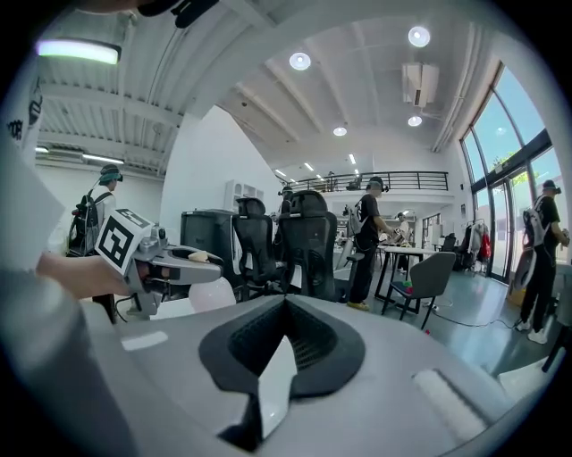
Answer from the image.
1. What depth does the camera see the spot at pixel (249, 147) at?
3.16 metres.
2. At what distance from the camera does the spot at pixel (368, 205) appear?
1.34 metres, roughly.
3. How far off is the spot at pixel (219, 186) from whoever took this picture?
It's roughly 2.59 metres from the lens.
